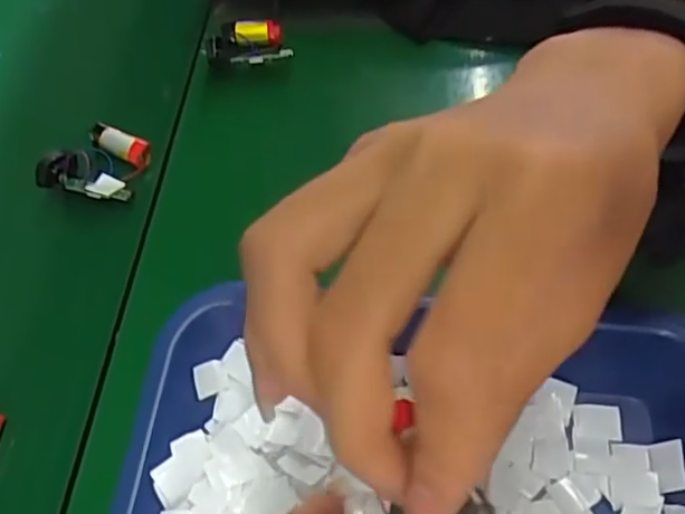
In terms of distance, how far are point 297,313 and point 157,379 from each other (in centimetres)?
18.0

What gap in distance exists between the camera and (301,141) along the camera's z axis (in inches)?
19.97

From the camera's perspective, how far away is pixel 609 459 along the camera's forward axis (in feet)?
0.97

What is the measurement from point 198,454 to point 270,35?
0.26 meters

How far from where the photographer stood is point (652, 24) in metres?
0.23

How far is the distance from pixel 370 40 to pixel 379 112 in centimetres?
5.9

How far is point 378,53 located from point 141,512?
1.004ft

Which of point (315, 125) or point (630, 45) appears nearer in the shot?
point (630, 45)

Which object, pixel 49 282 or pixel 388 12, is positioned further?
pixel 388 12

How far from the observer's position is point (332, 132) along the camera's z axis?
1.641 ft

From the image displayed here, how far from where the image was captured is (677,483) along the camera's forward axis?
0.28 metres

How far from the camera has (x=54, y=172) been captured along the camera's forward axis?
390 millimetres

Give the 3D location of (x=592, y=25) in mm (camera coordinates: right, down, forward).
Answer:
(87, -80, 237)

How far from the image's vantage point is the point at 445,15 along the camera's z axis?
1.387ft

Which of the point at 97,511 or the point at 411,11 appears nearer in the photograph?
the point at 97,511

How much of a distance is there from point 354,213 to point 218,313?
0.579 feet

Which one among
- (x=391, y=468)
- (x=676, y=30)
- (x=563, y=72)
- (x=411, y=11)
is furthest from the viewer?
(x=411, y=11)

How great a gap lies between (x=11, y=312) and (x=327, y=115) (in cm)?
24.5

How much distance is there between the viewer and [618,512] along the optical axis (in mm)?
287

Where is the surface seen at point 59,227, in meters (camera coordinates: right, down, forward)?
(-0.162, -0.017, 0.384)

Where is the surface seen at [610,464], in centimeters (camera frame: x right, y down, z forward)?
(11.4, 8.8, 29.5)

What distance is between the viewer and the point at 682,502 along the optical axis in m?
0.28

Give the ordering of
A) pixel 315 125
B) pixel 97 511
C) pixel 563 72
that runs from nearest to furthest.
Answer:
pixel 563 72, pixel 97 511, pixel 315 125
